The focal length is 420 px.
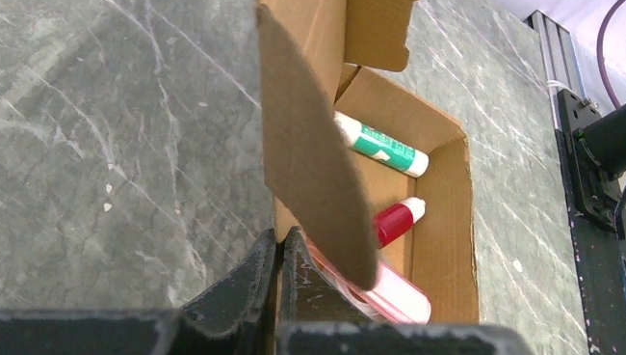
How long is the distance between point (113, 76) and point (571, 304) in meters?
0.39

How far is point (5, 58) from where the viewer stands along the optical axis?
0.729 feet

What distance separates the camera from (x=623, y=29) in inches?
25.80

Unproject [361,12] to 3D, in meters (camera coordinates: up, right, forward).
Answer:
(0.091, 0.027, 0.232)

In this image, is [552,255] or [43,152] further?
[552,255]

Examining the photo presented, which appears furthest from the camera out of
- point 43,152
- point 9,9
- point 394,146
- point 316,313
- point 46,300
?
point 394,146

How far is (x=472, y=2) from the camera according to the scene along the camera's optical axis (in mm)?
562

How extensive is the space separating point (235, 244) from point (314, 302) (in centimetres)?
15.7

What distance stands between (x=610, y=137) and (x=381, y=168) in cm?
29.5

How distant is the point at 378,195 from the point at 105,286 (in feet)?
0.61

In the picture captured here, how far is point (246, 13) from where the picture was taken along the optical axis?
0.34 metres

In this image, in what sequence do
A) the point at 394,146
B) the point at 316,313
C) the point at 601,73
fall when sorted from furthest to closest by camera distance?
the point at 601,73, the point at 394,146, the point at 316,313

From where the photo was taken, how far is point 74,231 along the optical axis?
0.20 meters

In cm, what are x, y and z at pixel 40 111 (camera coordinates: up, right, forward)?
(3.5, -14.6, 21.7)

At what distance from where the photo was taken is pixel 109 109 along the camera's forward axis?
237mm

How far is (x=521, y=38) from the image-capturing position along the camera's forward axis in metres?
0.58

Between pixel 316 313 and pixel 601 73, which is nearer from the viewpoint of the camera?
pixel 316 313

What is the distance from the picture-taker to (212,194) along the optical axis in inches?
9.48

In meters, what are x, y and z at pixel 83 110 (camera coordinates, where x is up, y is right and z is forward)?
(0.038, -0.129, 0.229)

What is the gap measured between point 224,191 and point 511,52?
18.04 inches

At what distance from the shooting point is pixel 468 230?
0.865 feet

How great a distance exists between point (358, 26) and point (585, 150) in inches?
14.00

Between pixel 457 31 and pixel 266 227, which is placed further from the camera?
pixel 457 31
